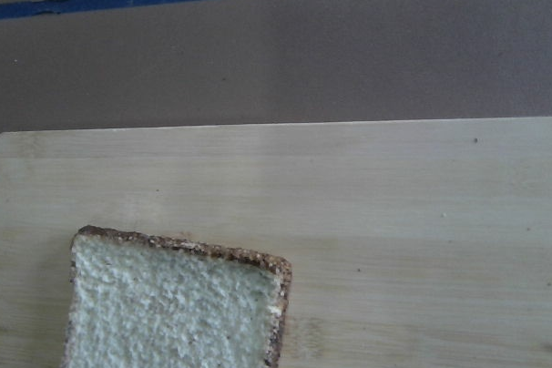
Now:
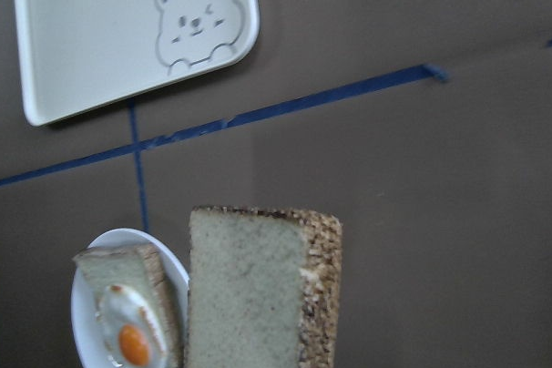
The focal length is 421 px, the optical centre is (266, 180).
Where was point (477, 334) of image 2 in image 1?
out of view
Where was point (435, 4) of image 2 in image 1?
out of view
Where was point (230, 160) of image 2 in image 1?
out of view
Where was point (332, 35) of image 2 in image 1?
out of view
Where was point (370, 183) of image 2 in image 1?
out of view
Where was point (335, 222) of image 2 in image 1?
moved
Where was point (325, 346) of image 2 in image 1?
moved
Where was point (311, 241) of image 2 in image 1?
moved
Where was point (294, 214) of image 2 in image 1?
moved
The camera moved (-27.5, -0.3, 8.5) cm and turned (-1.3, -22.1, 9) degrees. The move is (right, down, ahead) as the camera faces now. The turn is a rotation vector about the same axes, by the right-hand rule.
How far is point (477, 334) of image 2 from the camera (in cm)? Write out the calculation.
In image 1: out of view, so can't triangulate
Depth by eye ≈ 27.4 cm
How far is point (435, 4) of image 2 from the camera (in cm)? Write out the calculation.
In image 1: out of view, so can't triangulate
Depth by eye ≈ 28.6 cm
